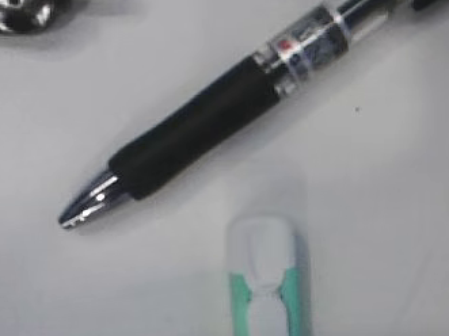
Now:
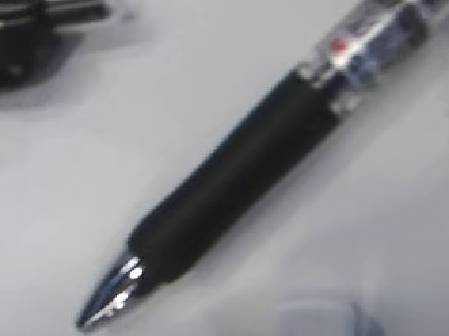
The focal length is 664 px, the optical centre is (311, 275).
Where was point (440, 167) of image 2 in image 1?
[344, 144]
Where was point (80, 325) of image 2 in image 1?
[62, 222]
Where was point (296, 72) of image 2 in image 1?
[252, 58]
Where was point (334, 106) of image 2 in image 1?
[277, 87]
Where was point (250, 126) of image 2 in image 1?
[213, 91]
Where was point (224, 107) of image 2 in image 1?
[192, 74]
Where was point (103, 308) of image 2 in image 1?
[83, 211]
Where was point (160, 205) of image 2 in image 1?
[137, 140]
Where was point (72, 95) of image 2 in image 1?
[74, 45]
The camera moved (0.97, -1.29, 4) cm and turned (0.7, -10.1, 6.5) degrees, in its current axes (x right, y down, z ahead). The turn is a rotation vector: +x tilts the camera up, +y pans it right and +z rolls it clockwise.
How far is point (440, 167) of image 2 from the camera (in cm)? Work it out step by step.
Same point in image 1: (344, 144)
Lens distortion: small
Without the rotation = (344, 144) rotated by (-0.7, 10.1, -6.5) degrees = (448, 140)
Shift in y = 140 - 167 = -27 px
Pixels from centre = 140 - 275 = -135 px
Depth = (focal length · move down - pixels from centre · move ahead) / shift = (664 · (-1.29) - (-135) · 4) / (-27) = (-856.56 - (-540)) / (-27) = -316.56 / (-27) = 11.7 cm
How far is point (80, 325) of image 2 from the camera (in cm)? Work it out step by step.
Same point in image 1: (62, 222)
Lens distortion: small
Without the rotation = (62, 222) rotated by (-0.7, 10.1, -6.5) degrees = (185, 253)
Shift in x = 185 - 80 = 105 px
Pixels from centre = 185 - 311 = -126 px
Depth = (focal length · move right - pixels from centre · move ahead) / shift = (664 · 0.97 - (-126) · 4) / 105 = (644.08 - (-504)) / 105 = 1148.08 / 105 = 10.9 cm
